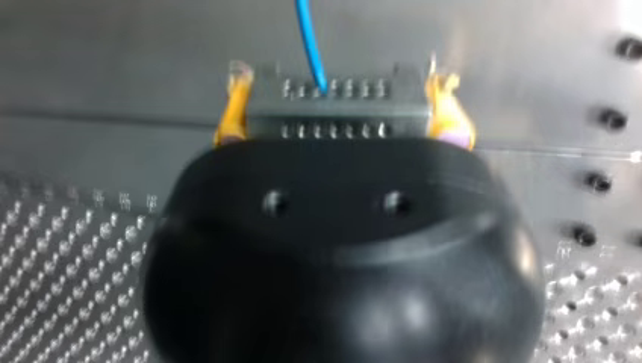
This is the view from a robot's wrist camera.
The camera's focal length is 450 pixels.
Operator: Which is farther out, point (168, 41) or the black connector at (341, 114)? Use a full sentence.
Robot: Of point (168, 41) and the black connector at (341, 114), the one sitting further away is point (168, 41).
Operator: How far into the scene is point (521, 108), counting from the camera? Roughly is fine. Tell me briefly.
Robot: The range from the camera to point (521, 108) is 21 cm.
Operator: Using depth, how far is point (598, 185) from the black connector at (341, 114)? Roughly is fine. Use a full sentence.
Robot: distance from point (598, 185) to the black connector at (341, 114) is roughly 16 cm
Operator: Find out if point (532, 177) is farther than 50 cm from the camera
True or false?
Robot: False
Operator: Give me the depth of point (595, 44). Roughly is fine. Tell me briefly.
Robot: The scene depth at point (595, 44) is 19 cm.
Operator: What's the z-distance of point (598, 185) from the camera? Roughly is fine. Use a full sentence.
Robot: From the viewpoint of this photo, point (598, 185) is 21 cm away.
